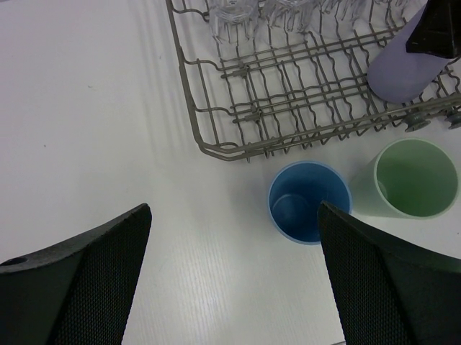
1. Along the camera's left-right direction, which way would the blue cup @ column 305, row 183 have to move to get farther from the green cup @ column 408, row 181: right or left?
left
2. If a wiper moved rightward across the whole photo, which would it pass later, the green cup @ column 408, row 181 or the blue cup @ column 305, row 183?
the green cup
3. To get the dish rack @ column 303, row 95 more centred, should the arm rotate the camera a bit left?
no
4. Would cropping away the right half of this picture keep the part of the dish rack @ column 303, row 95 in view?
no
